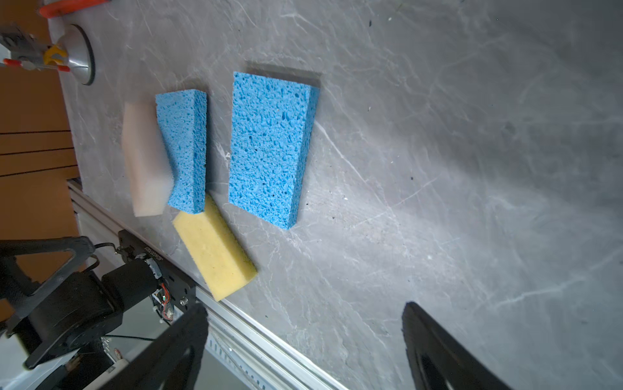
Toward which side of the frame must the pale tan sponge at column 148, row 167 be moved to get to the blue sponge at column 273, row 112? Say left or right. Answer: right
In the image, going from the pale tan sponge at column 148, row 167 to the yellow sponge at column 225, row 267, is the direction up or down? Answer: down
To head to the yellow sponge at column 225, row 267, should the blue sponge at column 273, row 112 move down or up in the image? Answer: down
